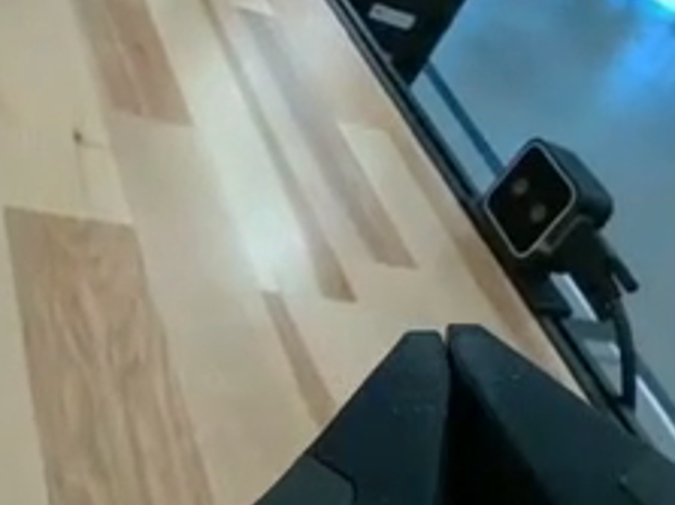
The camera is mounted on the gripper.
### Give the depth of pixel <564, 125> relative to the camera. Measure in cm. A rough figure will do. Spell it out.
three hundred thirteen centimetres

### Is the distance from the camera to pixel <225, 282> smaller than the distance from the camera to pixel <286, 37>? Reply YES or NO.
YES

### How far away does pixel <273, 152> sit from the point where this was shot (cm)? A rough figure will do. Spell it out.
forty-five centimetres

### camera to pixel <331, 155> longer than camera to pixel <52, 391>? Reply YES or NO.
YES

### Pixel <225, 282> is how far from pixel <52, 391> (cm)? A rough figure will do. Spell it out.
nine centimetres

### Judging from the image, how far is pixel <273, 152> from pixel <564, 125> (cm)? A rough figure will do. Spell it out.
two hundred eighty-one centimetres

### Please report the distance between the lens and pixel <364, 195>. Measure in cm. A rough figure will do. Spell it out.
forty-six centimetres

